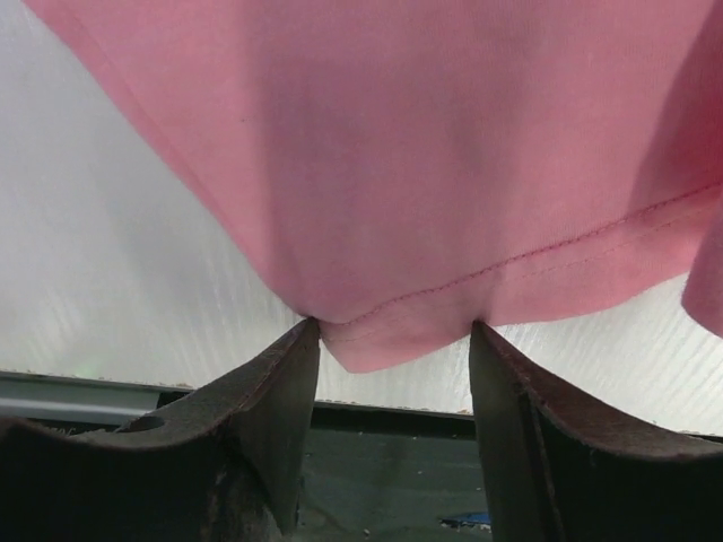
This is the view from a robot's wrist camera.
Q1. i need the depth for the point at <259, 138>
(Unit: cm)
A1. 11.3

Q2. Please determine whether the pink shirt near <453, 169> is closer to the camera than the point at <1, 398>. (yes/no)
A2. yes

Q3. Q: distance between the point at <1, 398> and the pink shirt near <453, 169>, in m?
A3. 0.191

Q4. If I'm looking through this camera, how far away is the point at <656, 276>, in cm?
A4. 12.6

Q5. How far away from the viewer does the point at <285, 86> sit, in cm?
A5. 10.5

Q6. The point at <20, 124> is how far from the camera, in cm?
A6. 11.9

